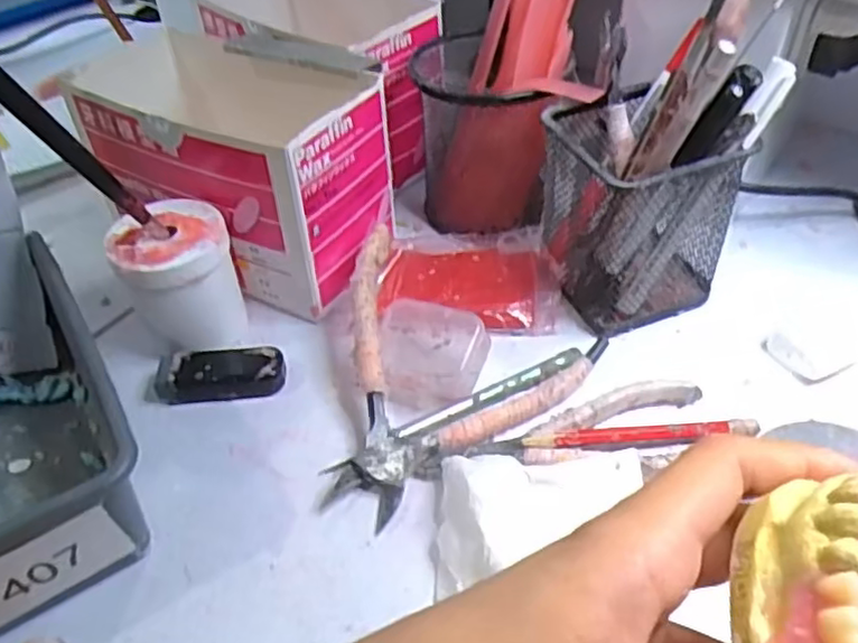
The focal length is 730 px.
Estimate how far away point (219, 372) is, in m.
0.348
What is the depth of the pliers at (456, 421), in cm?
34.1
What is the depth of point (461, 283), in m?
0.396
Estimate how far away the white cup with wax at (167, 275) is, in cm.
36.1
